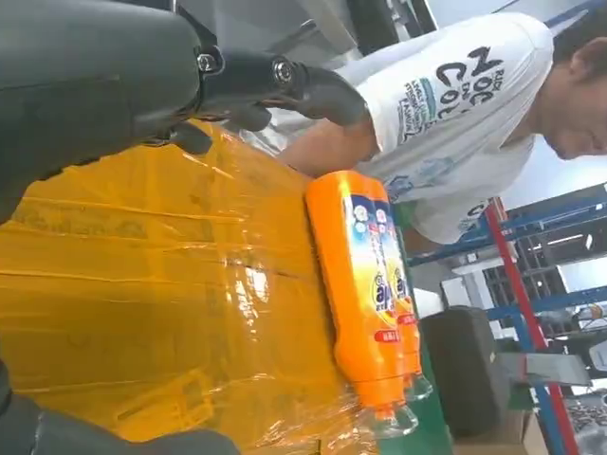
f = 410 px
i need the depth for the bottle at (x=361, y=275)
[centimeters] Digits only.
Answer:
46.0
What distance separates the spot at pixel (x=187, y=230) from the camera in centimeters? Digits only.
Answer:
31.8
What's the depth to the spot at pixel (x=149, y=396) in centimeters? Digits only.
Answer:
24.3
